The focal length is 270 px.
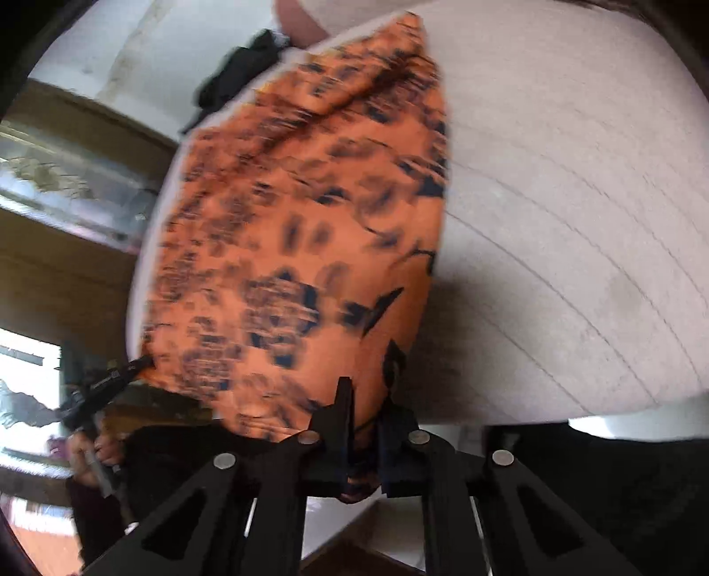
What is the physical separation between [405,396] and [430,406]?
0.01 m

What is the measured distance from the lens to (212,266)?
0.25m

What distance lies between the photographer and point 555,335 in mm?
107

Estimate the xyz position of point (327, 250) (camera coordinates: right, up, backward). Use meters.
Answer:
(-0.021, 0.040, -0.173)

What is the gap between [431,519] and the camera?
47mm

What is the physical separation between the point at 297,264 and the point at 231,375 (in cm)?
10.8

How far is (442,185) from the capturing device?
0.15 m

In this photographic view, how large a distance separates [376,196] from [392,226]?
2.8 cm

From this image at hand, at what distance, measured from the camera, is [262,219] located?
21.8 centimetres

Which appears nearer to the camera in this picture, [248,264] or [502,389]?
[502,389]

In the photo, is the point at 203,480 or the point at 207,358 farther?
the point at 207,358

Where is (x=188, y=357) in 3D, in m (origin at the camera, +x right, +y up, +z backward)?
(-0.182, -0.049, -0.245)

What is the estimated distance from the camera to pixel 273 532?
0.138 feet

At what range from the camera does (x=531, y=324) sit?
11.5 centimetres

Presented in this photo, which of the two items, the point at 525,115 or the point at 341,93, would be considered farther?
the point at 341,93

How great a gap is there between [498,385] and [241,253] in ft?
0.73

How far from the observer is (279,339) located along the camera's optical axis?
0.595ft
